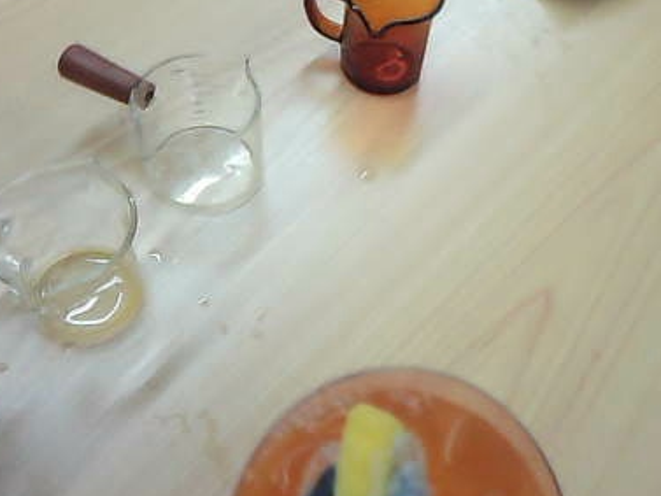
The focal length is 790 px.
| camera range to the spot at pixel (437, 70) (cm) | 48.1 |
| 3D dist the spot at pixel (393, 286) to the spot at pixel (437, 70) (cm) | 15.4 |
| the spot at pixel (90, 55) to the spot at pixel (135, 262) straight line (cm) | 10.7 |
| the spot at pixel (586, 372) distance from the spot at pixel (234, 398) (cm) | 16.7 |
